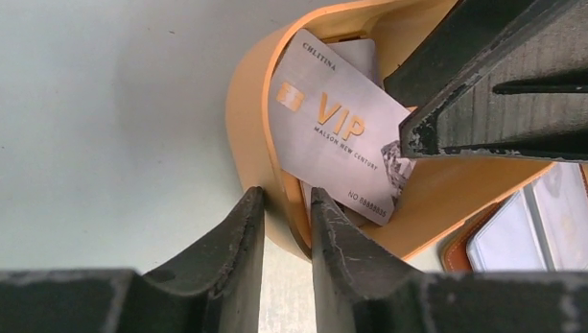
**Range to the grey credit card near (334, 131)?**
The grey credit card near (334, 131) sits about 17.7 cm away.

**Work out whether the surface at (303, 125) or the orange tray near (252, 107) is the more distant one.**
My answer is the surface at (303, 125).

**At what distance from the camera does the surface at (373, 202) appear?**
It's about 18.9 cm away.

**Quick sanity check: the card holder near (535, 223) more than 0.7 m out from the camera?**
No

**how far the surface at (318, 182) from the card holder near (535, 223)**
Around 17.5 cm, point to point.

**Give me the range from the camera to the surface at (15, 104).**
Maybe 13.2 cm.

